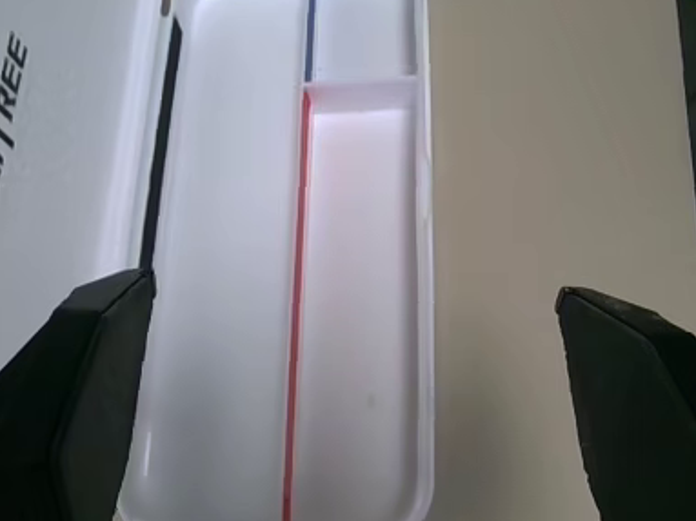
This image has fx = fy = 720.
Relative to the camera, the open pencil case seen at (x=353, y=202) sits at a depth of 223 millimetres.
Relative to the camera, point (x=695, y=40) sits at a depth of 1165 millimetres.
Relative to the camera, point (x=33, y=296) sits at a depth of 187 millimetres.
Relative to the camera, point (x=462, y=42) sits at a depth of 243 millimetres.
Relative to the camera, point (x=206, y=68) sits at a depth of 248 millimetres.
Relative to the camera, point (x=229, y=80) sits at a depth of 245 millimetres.
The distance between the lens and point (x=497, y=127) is 230 millimetres.
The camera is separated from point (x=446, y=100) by 236 millimetres.
